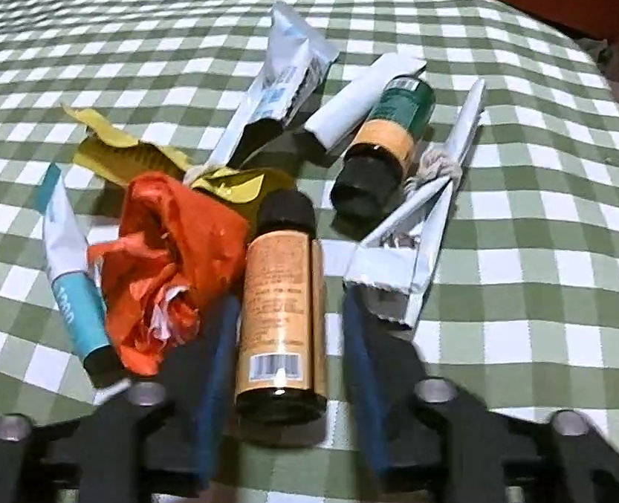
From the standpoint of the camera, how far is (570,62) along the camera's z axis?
0.232 meters

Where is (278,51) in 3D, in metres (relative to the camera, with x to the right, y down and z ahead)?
(-0.014, -0.092, 0.196)

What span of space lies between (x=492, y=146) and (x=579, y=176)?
0.139ft

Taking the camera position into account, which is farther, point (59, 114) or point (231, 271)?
point (59, 114)

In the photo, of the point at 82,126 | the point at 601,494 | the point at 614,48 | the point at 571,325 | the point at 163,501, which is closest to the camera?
the point at 601,494

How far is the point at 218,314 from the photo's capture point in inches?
4.37

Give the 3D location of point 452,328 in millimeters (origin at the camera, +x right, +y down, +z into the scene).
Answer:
(45, 25, 138)

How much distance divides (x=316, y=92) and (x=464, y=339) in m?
0.134

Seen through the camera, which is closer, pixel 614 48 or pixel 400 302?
pixel 400 302

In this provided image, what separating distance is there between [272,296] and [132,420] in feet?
0.181

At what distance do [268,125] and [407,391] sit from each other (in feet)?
0.344

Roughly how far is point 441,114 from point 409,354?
142mm

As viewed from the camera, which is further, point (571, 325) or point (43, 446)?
point (571, 325)

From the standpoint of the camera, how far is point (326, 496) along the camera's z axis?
4.37 inches

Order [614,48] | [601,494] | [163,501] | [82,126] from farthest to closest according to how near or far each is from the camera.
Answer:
[614,48], [82,126], [163,501], [601,494]

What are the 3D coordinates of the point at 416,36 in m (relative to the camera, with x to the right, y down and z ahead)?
(0.066, -0.126, 0.246)

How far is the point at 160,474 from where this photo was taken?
0.067 metres

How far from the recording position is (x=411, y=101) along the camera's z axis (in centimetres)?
17.2

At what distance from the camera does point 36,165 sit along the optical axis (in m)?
0.188

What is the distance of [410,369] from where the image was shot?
0.298ft

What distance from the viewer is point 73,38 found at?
264mm

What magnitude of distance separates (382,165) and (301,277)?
56 mm

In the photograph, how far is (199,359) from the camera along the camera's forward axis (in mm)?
95
